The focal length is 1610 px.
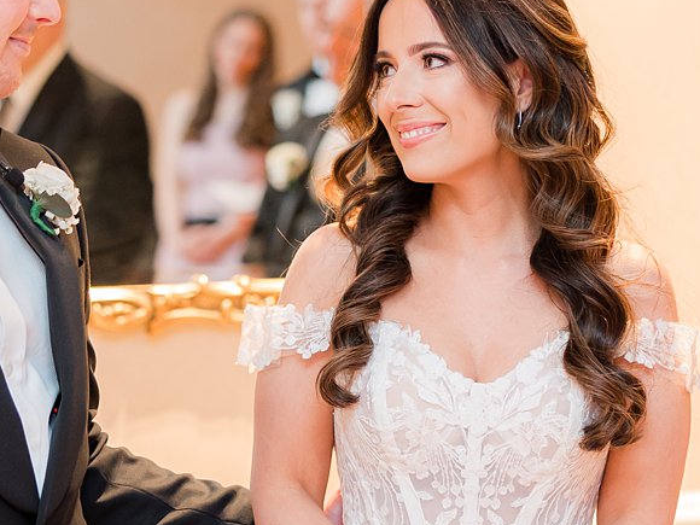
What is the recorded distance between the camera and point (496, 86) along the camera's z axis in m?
2.20

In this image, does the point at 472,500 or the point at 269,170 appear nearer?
the point at 472,500

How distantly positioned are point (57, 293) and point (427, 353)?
535mm

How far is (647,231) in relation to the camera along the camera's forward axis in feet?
12.2

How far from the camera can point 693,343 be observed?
7.50 ft

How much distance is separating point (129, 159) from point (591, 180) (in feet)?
4.27

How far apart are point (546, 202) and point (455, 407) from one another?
1.08 feet

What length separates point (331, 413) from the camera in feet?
7.59

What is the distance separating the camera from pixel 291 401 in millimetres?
2294

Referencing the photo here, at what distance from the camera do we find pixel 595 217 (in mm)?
2332

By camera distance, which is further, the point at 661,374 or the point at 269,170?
the point at 269,170

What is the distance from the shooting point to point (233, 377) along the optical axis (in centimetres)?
347

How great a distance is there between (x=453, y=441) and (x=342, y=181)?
49 centimetres

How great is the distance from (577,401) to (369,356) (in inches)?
11.3

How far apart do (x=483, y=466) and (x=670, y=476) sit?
266 millimetres

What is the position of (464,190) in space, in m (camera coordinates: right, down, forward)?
(0.16, -0.10, 2.35)

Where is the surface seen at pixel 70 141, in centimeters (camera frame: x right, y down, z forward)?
(-58, -25, 330)

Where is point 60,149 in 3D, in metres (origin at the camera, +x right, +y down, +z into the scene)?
(-0.60, -0.23, 3.29)

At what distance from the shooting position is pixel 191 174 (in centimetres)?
339

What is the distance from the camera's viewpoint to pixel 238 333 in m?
3.44

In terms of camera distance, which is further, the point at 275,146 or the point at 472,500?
the point at 275,146
